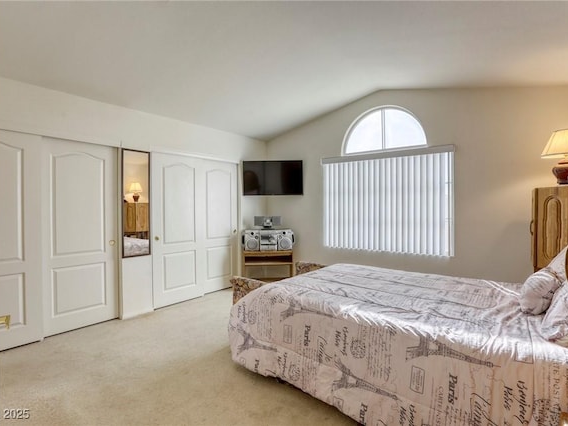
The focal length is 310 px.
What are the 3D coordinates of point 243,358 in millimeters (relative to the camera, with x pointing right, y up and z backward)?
(-298, -1081, -2311)

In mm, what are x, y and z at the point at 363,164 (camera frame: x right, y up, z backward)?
(1107, 674, -4261)

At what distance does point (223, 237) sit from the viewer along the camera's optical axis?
15.6 ft

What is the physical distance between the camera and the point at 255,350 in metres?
2.25

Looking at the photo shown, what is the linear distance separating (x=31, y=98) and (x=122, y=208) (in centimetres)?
129

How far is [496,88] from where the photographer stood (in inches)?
130

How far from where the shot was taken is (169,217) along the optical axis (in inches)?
159

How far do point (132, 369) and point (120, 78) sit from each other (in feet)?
8.40

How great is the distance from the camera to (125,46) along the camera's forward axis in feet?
8.26

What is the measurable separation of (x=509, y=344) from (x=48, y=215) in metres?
3.76

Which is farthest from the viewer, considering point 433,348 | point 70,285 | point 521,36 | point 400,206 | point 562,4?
point 400,206

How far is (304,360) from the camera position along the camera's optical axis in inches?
78.4

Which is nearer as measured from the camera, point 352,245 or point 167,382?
point 167,382

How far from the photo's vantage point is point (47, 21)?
2167mm

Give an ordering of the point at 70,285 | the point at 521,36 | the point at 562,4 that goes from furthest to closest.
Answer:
the point at 70,285 → the point at 521,36 → the point at 562,4

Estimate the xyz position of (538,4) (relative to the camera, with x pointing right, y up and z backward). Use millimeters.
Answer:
(1562, 1279, -1851)

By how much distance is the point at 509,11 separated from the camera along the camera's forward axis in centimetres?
197

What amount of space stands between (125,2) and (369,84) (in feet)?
8.79

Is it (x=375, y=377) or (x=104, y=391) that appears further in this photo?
(x=104, y=391)

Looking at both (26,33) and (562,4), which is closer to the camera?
(562,4)

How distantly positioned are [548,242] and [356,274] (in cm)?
158

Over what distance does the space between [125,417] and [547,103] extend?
4478 mm

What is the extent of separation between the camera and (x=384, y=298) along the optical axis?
2142 millimetres
